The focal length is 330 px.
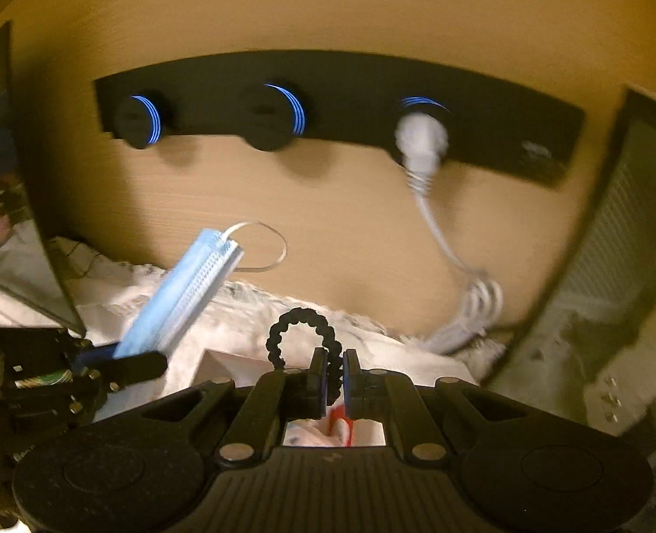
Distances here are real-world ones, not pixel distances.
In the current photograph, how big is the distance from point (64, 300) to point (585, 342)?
2.038ft

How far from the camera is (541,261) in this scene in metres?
0.325

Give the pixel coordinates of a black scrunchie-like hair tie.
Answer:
(305, 333)

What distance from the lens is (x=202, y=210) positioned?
37.9 centimetres

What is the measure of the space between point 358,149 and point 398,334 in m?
0.264

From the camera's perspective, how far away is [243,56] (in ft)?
0.789

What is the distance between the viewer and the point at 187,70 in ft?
0.831

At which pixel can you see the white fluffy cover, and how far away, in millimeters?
(250, 307), 393 millimeters

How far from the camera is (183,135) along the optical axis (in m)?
0.315

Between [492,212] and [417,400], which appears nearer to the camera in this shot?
[417,400]

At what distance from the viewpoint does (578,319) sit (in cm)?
24.9

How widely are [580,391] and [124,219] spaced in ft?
2.007

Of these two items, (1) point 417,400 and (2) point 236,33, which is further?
(2) point 236,33

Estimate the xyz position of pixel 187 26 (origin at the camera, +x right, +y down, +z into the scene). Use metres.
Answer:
(-0.138, -0.235, 0.231)

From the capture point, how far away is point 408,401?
76 mm

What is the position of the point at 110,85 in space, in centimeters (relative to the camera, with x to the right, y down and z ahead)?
(-25.1, -21.2, 27.1)

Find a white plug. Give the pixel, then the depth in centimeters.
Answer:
[421, 141], 22.4 centimeters

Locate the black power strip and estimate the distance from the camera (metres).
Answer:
[338,110], 0.257 metres

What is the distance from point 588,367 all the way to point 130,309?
0.569 metres

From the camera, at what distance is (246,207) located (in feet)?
1.197
